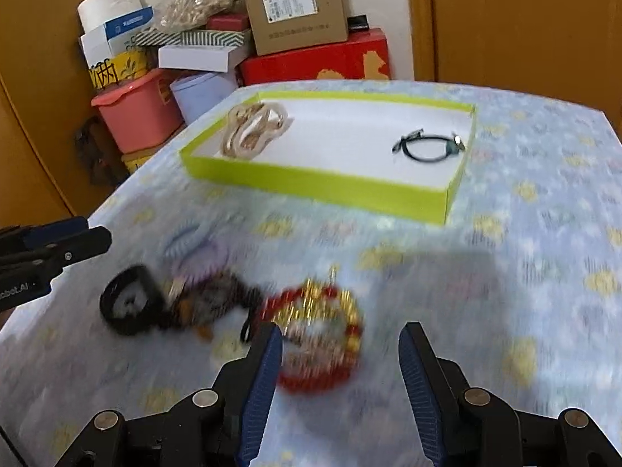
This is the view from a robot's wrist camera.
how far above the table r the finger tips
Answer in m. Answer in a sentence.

The fingertips are 0.057 m off the table.

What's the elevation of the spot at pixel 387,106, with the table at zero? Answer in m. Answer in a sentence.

Measured up from the table, the spot at pixel 387,106 is at 0.020 m.

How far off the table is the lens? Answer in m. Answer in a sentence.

The lens's height over the table is 0.175 m.

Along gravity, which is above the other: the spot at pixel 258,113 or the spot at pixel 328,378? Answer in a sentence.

Of the spot at pixel 258,113 and the spot at pixel 328,378, the spot at pixel 258,113 is higher.

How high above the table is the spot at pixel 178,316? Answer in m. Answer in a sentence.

The spot at pixel 178,316 is 0.016 m above the table.

